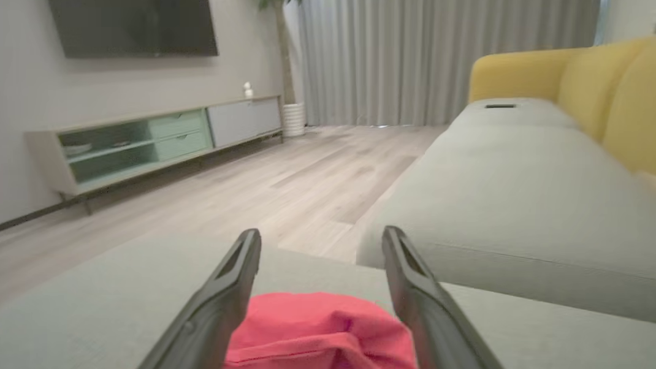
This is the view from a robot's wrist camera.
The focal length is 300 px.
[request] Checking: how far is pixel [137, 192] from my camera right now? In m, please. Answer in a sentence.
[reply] The camera is 2.06 m from pixel [137, 192].
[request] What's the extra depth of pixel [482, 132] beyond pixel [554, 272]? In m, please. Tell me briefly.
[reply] Approximately 0.73 m.
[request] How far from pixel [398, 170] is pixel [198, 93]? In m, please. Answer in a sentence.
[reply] My estimate is 1.89 m.
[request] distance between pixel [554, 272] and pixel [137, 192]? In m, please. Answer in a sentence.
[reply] My estimate is 2.32 m.
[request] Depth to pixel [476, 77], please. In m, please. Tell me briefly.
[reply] 2.56 m.
